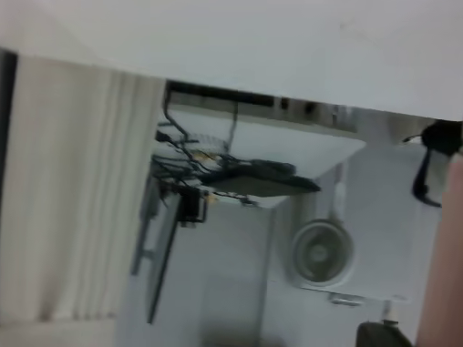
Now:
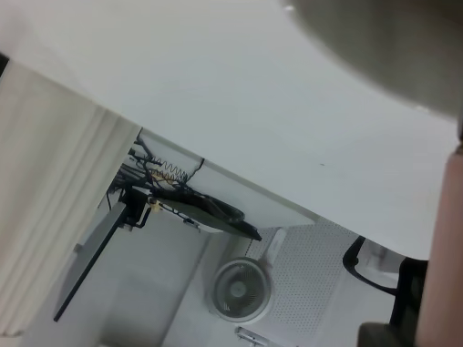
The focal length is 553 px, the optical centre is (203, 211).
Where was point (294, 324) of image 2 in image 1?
[385, 272]
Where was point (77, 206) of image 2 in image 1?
[124, 177]
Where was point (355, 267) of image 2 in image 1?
[428, 195]
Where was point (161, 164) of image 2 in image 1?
[199, 140]
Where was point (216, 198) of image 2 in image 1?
[262, 159]
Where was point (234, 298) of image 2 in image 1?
[317, 262]
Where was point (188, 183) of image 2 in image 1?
[230, 153]
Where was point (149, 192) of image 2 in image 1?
[199, 182]
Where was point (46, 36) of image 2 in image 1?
[39, 3]
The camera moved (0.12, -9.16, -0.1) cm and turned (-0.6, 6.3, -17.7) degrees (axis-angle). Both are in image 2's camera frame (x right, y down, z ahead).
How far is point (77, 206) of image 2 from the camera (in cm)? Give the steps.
Match in image 1: (124, 177)
Lens distortion: small
With the camera's turn undone = (124, 177) rotated by (0.6, -6.3, 17.7) degrees = (77, 138)
Parallax in y = 138 - 206 = -68 px
Pixels from centre = 138 - 211 = -73 px
Depth = (focal length * move down - pixels from centre * move ahead) / parallax = (553 * (-9.16) - (-73) * (-0.1)) / (-68) = (-5065.48 - 7.3) / (-68) = -5072.78 / (-68) = 74.6 cm
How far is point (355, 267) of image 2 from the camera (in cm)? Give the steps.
Match in image 1: (428, 195)
Lens distortion: small
With the camera's turn undone = (428, 195) rotated by (0.6, -6.3, 17.7) degrees = (356, 247)
Parallax in y = 247 - 267 = -20 px
Pixels from centre = 247 - 211 = 36 px
Depth = (focal length * move down - pixels from centre * move ahead) / parallax = (553 * (-9.16) - 36 * (-0.1)) / (-20) = (-5065.48 - (-3.6)) / (-20) = -5061.88 / (-20) = 253.1 cm
